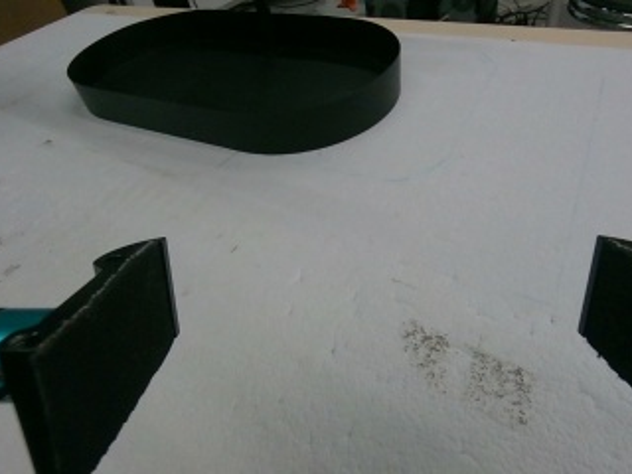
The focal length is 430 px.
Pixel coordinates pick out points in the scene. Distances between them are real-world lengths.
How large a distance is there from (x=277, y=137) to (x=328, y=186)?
0.050 m

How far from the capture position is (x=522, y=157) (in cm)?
23.7

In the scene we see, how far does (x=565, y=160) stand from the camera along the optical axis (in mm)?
229

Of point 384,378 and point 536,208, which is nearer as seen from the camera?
point 384,378

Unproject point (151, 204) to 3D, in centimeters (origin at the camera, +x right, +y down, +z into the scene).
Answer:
(-9.8, -2.0, 26.0)

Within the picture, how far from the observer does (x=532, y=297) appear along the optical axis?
17.3 centimetres

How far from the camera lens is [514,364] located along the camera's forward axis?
0.154 metres

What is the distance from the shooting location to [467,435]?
14.0cm

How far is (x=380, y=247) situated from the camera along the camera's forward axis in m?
0.205

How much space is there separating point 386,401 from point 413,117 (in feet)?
0.641

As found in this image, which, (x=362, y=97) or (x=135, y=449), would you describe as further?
(x=362, y=97)

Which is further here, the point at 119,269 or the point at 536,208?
the point at 536,208

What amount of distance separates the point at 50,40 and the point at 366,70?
438 millimetres

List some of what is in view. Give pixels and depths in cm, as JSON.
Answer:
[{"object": "tray", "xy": [239, 83], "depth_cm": 35.6}]

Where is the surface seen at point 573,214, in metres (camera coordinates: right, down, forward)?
(0.124, -0.011, 0.200)

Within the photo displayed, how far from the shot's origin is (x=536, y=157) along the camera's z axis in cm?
23.5

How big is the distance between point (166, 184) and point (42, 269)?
0.082m

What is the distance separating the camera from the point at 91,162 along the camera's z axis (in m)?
0.307
